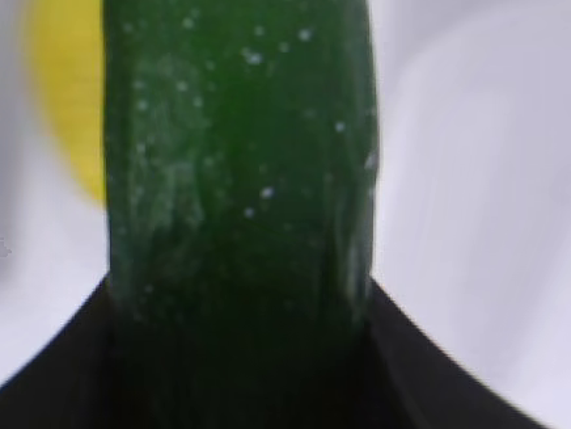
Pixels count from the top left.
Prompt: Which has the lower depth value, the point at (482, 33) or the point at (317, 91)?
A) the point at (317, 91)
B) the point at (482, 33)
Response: A

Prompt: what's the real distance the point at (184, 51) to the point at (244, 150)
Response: 14 mm

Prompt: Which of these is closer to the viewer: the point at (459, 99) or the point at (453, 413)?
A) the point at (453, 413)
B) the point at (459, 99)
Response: A

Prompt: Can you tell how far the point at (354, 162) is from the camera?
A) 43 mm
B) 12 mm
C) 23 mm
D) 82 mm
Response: D

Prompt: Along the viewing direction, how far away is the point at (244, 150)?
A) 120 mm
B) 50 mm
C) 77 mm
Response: C

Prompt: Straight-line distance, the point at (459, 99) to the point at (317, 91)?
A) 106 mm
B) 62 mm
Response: A

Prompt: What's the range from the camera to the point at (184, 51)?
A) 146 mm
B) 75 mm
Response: B

